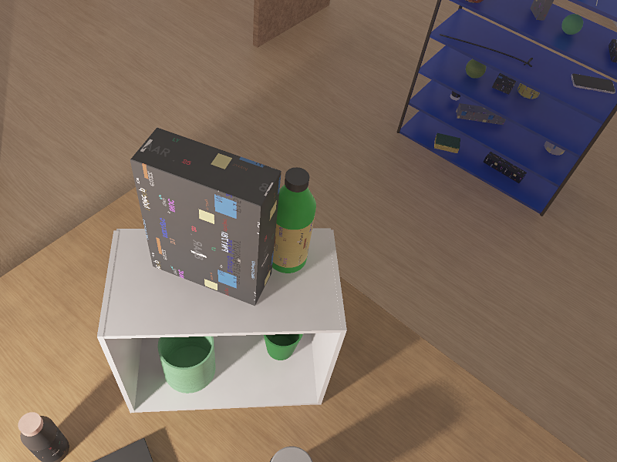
Input: camera to the box at (207, 213) distance pls
In m, please.
Output: 0.64
Input: Distance between the bottle at (43, 437) and the spot at (65, 58) please
In m, please.
Output: 2.25
Input: Depth estimate for the bottle at (43, 437), please. In m, please.
Output: 0.81
